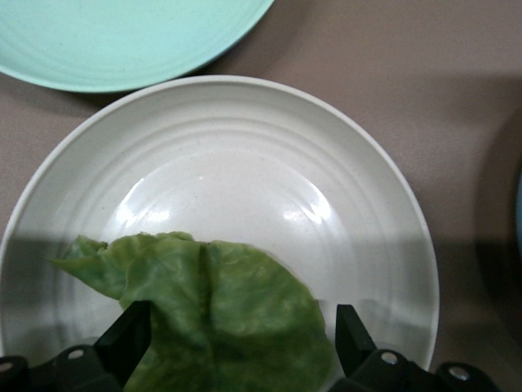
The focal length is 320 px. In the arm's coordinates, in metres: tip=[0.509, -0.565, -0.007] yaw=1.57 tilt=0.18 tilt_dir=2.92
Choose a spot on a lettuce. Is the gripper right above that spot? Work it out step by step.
Lettuce: at (238, 326)
Where the gripper would land: (243, 319)
Offset right in the picture ~ -0.001 m
Offset up in the picture ~ 0.002 m
Picture right, in the arm's axes = (cos(yaw), sin(yaw)) = (cos(1.57), sin(1.57)) = (0.001, 1.000)
Picture up, in the arm's axes = (-sin(yaw), cos(yaw)) = (-1.000, 0.001)
Move = offset right * picture right + offset up * picture up = -0.001 * (0.001, 1.000) + 0.002 * (-1.000, 0.001) = (-0.002, -0.001) m
Goal = tip + move = (0.509, -0.565) + (-0.002, -0.001) = (0.507, -0.566) m
Length of the move = sqrt((-0.002)**2 + (-0.001)**2) = 0.002 m
Lined up (within 0.02 m)? 0.002 < 0.02, so yes
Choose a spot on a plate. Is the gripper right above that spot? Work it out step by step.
Plate: at (231, 158)
Where the gripper would land: (243, 319)
Offset right in the picture ~ -0.005 m
Offset up in the picture ~ 0.083 m
Picture right, in the arm's axes = (cos(yaw), sin(yaw)) = (cos(1.57), sin(1.57)) = (0.001, 1.000)
Picture up, in the arm's axes = (-sin(yaw), cos(yaw)) = (-1.000, 0.001)
Move = offset right * picture right + offset up * picture up = -0.005 * (0.001, 1.000) + 0.083 * (-1.000, 0.001) = (-0.083, -0.005) m
Goal = tip + move = (0.509, -0.565) + (-0.083, -0.005) = (0.426, -0.570) m
Length of the move = sqrt((-0.083)**2 + (-0.005)**2) = 0.083 m
Lined up (within 0.02 m)? 0.083 >= 0.02, so no
